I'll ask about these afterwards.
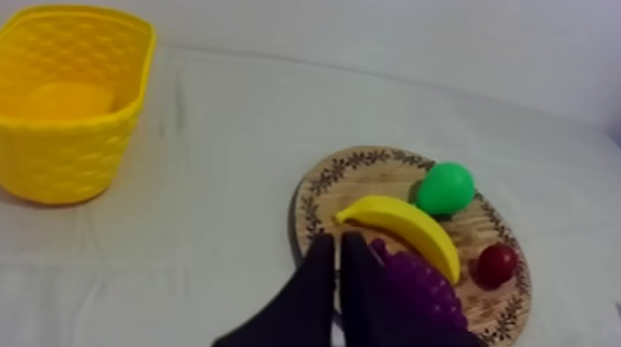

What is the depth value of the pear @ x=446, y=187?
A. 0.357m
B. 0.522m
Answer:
B
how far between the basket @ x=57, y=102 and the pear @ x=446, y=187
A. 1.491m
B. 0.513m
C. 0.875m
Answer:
B
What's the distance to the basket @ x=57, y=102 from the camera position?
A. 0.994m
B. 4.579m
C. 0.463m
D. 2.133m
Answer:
C
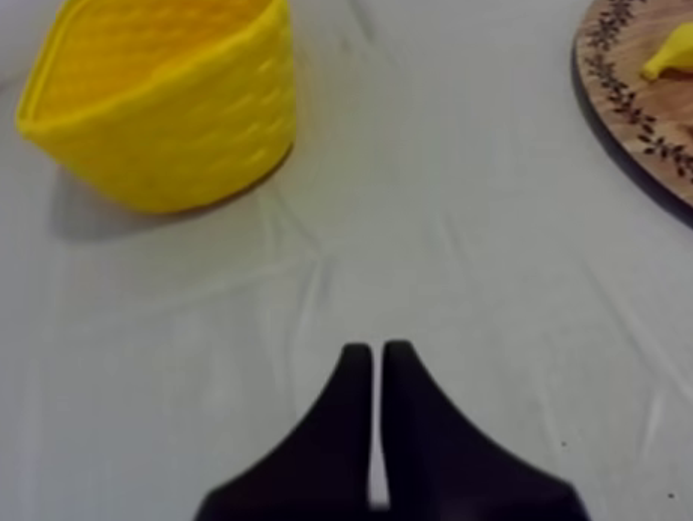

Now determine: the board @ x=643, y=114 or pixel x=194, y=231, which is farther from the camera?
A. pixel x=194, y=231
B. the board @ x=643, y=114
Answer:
A
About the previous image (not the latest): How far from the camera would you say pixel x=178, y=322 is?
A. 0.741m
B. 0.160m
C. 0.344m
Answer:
C
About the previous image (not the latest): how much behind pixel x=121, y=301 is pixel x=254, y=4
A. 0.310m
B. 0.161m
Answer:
A
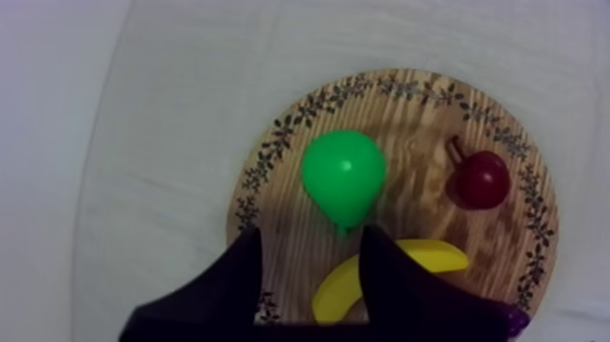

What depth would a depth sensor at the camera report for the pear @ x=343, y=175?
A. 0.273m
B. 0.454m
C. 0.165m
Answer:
A
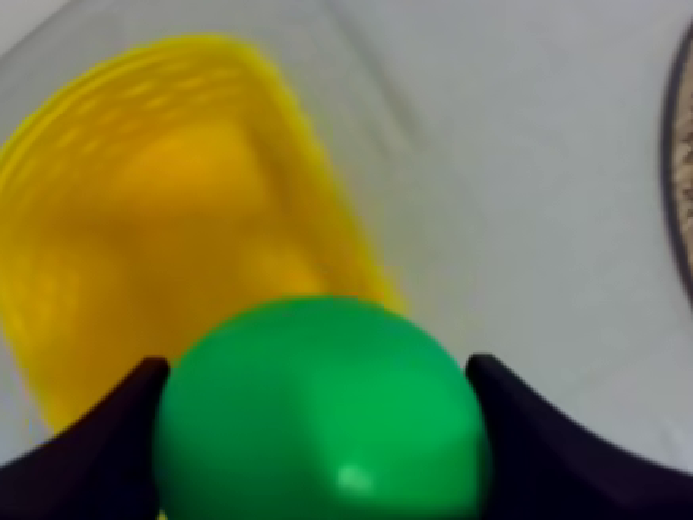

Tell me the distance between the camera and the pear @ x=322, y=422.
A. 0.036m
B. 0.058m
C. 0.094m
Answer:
C
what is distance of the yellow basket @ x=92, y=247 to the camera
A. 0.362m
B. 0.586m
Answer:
A
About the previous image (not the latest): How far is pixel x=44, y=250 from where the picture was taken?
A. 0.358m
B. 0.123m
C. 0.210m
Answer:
A
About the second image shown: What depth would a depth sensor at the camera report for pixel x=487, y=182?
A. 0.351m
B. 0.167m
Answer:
A
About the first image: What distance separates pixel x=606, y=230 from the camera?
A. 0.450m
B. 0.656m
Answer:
B
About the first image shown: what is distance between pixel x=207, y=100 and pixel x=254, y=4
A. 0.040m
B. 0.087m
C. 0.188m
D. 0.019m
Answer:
C
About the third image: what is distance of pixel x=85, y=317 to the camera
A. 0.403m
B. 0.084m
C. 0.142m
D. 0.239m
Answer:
A
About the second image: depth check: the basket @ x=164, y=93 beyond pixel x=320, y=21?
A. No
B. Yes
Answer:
A
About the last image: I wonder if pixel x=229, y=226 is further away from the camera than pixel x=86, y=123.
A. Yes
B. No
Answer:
A
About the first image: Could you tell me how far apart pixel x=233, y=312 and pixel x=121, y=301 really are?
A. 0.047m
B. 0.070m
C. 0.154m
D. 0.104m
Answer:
D
